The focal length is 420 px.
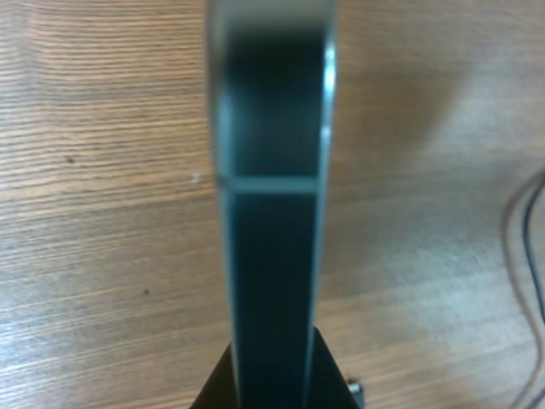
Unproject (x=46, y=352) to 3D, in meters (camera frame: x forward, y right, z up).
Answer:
(0.227, -0.122, -0.080)

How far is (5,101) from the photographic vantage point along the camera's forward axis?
186mm

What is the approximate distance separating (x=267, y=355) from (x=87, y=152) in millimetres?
173

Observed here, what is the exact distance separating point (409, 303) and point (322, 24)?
0.28m

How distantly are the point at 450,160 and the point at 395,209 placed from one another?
0.152 ft

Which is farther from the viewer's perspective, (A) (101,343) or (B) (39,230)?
(A) (101,343)

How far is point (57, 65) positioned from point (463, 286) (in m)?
0.28

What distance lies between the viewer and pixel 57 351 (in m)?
0.23

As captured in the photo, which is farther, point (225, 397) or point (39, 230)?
point (39, 230)

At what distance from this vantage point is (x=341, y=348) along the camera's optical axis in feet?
0.93

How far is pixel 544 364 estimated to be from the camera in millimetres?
349

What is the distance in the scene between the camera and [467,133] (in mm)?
256

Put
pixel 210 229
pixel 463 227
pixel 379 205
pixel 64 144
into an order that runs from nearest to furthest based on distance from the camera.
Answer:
pixel 64 144
pixel 210 229
pixel 379 205
pixel 463 227

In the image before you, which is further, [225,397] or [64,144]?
[64,144]

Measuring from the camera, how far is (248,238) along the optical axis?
5.0 cm

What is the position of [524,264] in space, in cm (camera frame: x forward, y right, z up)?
(30.5, 18.6, -4.4)

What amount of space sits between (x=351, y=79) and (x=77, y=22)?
135mm

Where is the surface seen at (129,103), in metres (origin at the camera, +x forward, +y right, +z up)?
(0.199, -0.068, 0.048)

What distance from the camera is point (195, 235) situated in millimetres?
229

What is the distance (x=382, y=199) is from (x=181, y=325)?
0.14 m

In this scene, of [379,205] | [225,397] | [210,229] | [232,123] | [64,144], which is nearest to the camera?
[232,123]

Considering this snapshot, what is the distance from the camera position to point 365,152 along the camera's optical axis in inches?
9.49

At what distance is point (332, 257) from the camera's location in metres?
0.26
